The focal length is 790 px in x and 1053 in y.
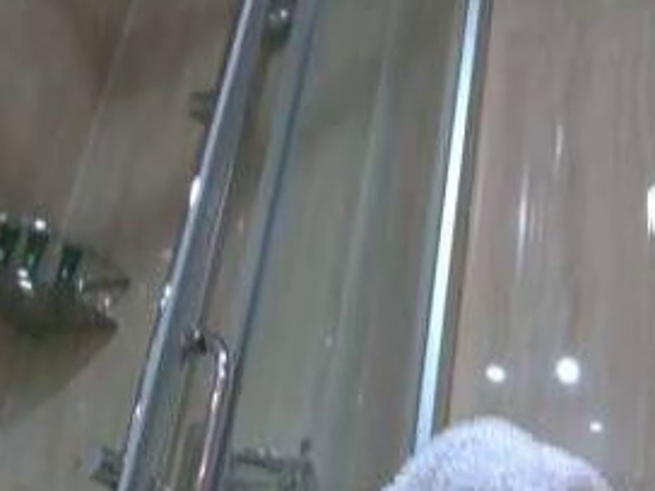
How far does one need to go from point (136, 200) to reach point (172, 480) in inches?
37.12

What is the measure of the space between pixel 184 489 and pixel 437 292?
0.502m

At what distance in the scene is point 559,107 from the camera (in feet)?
3.983

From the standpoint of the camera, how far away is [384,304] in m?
1.060

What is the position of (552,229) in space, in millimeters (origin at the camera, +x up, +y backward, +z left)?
(19, -1134, -333)

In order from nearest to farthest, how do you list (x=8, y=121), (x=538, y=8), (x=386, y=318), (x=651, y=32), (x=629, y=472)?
(x=629, y=472) < (x=386, y=318) < (x=651, y=32) < (x=538, y=8) < (x=8, y=121)

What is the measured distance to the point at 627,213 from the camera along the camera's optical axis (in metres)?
1.082

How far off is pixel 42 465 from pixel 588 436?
949 millimetres

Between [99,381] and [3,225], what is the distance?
0.851ft

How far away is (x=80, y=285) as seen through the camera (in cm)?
152.2

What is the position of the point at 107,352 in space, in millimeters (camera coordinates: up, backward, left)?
(-143, -1507, 376)

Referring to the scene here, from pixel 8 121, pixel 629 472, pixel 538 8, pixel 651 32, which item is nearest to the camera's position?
pixel 629 472

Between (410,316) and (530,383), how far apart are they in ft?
0.601

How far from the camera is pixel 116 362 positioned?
1.488 m

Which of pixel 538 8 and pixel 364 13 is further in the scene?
pixel 538 8

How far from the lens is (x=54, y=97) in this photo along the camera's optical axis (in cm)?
172.1

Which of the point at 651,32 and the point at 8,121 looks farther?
the point at 8,121

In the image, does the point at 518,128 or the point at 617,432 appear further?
the point at 518,128

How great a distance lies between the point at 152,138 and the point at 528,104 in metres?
0.790

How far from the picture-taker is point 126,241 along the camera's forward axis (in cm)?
160.1

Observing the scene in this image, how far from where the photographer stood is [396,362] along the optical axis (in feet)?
3.532

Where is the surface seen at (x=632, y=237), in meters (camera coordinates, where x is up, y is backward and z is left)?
(0.011, -1.062, -0.430)

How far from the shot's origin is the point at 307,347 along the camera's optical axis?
0.909 metres
